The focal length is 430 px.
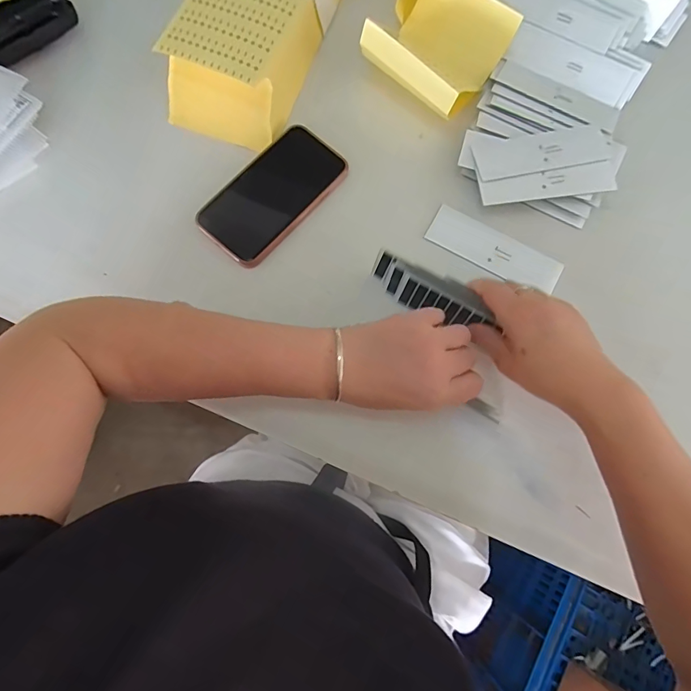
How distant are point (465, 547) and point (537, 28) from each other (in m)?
0.592

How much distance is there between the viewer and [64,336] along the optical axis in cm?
28.8

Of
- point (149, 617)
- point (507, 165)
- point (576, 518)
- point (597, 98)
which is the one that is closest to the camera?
point (149, 617)

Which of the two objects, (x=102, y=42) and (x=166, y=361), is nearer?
(x=166, y=361)

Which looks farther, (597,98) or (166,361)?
(597,98)

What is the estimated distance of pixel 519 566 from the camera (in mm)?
868

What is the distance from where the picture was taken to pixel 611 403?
29.6 centimetres

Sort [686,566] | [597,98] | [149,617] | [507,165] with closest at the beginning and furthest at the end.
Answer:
1. [149,617]
2. [686,566]
3. [507,165]
4. [597,98]

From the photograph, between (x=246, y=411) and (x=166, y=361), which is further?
(x=246, y=411)

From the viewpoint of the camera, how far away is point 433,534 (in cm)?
48.6

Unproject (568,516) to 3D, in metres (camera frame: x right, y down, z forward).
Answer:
(0.196, 0.150, 0.381)

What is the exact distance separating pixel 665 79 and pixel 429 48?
376 millimetres

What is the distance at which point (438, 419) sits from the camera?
1.252ft

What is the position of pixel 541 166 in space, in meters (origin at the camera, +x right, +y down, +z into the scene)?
(0.196, -0.179, 0.433)

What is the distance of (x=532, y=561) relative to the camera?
850 mm

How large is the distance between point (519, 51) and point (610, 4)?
4.49 inches

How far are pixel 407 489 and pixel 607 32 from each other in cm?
53.4

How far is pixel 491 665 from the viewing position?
803 mm

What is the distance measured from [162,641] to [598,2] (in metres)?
0.688

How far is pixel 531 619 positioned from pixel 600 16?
915 mm

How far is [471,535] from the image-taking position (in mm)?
531

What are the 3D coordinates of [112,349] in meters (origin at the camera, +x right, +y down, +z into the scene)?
(-0.158, 0.003, 0.295)

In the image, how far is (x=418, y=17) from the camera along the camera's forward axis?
19.03 inches
